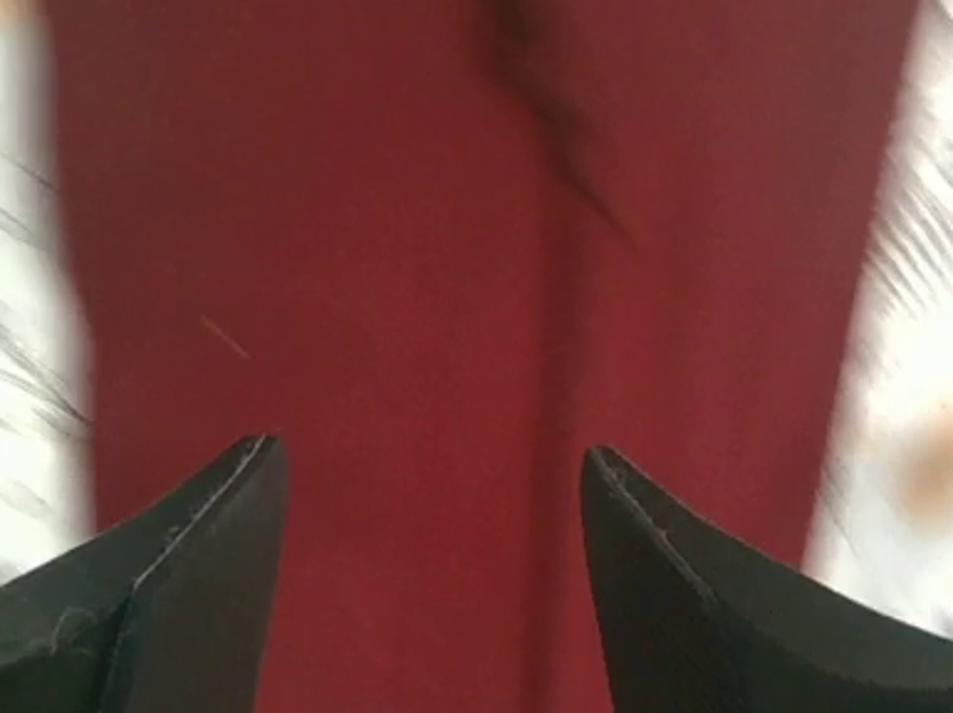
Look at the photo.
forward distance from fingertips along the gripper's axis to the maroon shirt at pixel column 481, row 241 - 69 mm
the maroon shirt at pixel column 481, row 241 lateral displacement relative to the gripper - Right by 11 mm
